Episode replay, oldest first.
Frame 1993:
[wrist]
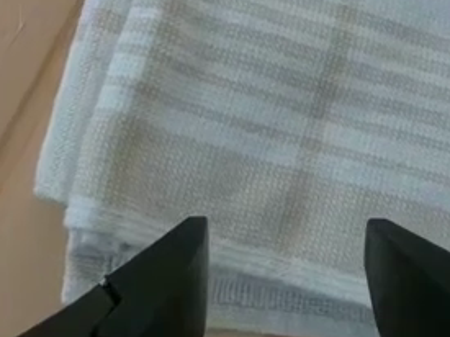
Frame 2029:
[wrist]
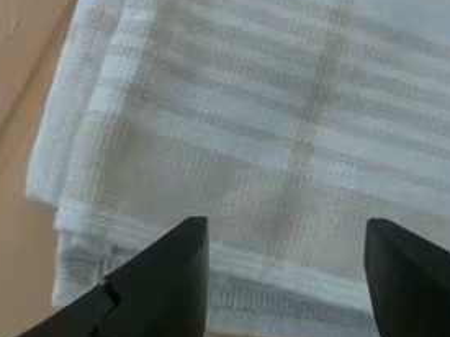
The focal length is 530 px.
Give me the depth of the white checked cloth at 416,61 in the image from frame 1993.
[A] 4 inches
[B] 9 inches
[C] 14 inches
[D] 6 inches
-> [D]
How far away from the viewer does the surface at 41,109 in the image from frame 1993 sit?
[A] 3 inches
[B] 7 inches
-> [B]
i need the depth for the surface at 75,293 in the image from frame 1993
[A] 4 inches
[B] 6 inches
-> [B]
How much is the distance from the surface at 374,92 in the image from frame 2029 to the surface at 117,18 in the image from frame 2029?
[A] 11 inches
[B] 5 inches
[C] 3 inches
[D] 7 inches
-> [C]
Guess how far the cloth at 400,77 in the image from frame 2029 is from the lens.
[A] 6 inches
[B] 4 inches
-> [A]
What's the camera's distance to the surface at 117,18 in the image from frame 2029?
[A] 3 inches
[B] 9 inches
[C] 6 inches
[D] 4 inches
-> [C]
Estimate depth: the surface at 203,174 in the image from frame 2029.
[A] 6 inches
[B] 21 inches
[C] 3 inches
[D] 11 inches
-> [A]
